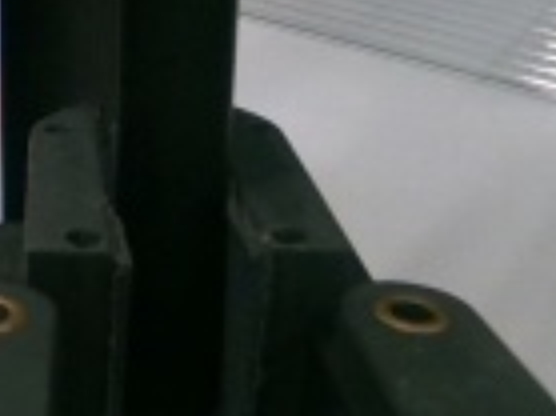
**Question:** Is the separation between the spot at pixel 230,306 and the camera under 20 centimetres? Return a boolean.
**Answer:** True

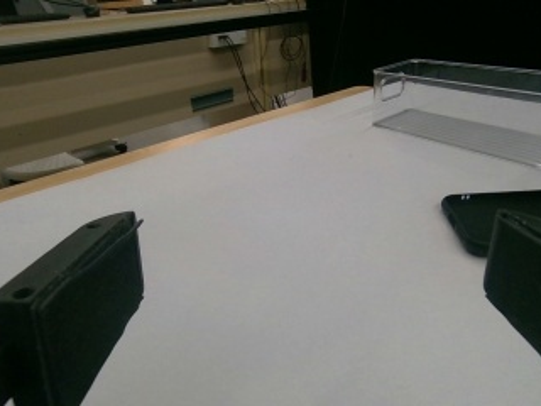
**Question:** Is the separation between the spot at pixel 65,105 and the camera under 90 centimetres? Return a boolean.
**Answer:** False

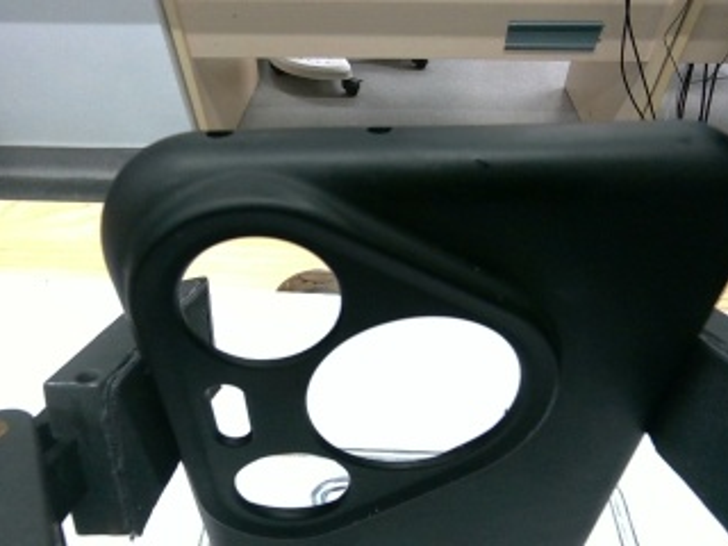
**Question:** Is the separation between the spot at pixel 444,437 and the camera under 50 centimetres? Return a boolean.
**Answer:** True

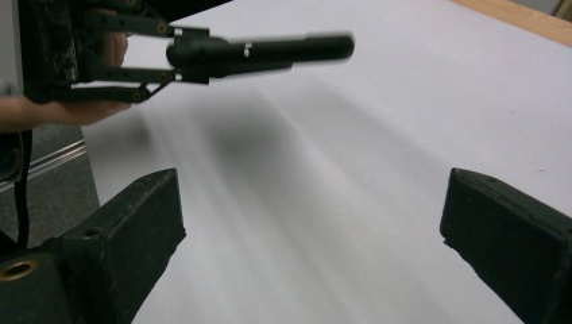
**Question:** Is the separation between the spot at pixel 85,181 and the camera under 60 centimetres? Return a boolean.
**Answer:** False

